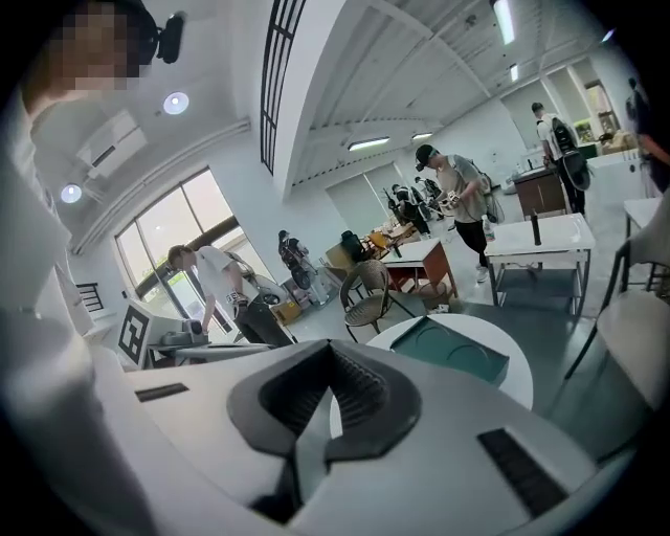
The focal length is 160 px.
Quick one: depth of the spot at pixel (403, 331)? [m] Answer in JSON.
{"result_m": 0.50}
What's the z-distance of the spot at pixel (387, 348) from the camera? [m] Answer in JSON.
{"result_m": 0.47}
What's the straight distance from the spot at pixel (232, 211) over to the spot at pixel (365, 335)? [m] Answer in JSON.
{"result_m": 3.93}
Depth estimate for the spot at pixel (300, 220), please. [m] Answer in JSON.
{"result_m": 4.01}
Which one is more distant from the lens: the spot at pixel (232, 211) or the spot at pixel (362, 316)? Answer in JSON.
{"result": "spot at pixel (232, 211)"}
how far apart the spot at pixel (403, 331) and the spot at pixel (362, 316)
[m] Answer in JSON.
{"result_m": 0.74}
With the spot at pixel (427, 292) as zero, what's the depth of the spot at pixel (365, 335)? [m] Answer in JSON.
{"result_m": 0.38}
